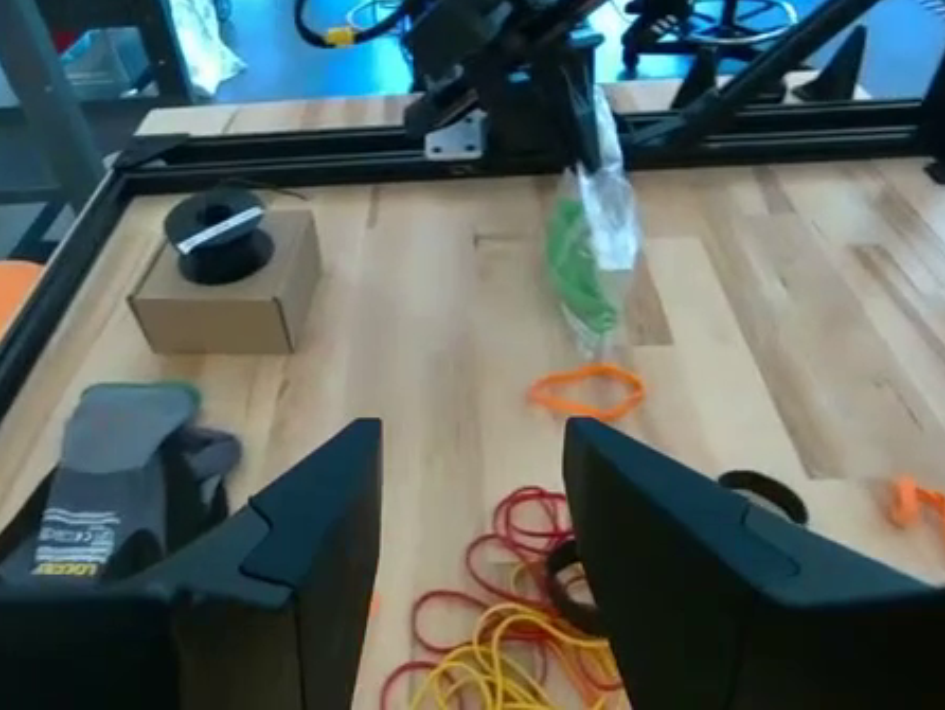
how much to nudge the hand left or right for the black spool located at [227, 257]

13.7 centimeters to the left

How far do the arm's fingertips sit from the small cardboard box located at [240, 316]?

~37.0 centimeters

How far must the end effector move forward until its tips are level with the black spool located at [227, 257]?

~34.6 centimeters

